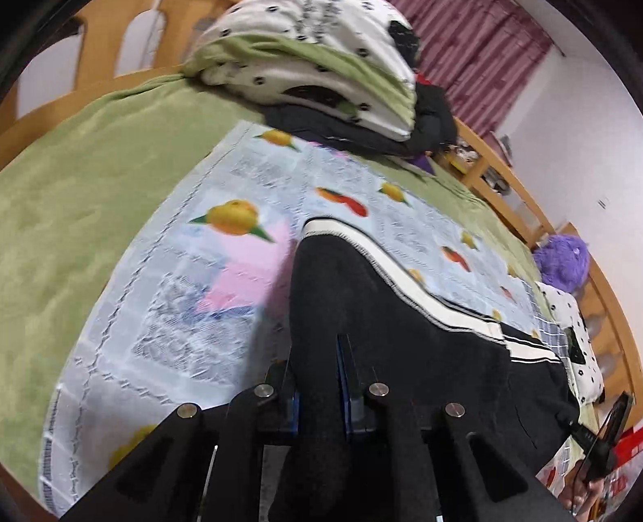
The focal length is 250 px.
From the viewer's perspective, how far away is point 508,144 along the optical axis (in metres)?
1.625

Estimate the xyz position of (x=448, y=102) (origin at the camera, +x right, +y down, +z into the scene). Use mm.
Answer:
(443, -564, 663)

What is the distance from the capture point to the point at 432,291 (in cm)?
32.1

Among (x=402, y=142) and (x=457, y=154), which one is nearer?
(x=402, y=142)

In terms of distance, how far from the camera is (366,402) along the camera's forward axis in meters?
0.068

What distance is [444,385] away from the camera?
0.587 ft

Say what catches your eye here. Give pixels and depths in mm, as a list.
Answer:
- fruit-print sheet (168,304): 154 mm

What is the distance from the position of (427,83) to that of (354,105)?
6.072 ft

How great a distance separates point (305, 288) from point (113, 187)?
23.6 cm

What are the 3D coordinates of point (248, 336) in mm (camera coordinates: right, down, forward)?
(-53, 54, 171)

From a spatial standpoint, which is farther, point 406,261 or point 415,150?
point 415,150

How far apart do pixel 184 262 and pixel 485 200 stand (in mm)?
1322

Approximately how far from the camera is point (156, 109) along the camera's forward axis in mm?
334

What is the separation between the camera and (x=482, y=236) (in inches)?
27.28

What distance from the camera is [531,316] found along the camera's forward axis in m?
0.511

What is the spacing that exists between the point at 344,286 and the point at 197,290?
4.44 inches

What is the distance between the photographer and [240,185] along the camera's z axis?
0.282m

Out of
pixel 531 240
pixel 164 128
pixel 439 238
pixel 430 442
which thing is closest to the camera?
pixel 430 442
